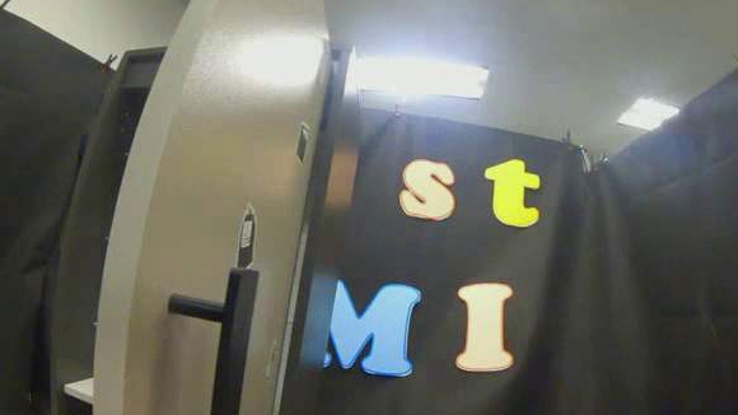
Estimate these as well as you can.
The distance from the camera to pixel (564, 51) is 75.6 inches.
Going straight from pixel (540, 24) to pixel (529, 376) covers 73.0 inches.
The distance between the lens and pixel (540, 24) is 70.1 inches.
The camera sees pixel (28, 117) at a depth of 24.8 inches.
In this image, the depth of pixel (384, 135) is roughly 46.4 inches.
Pixel (453, 236) sits 40.8 inches from the camera.
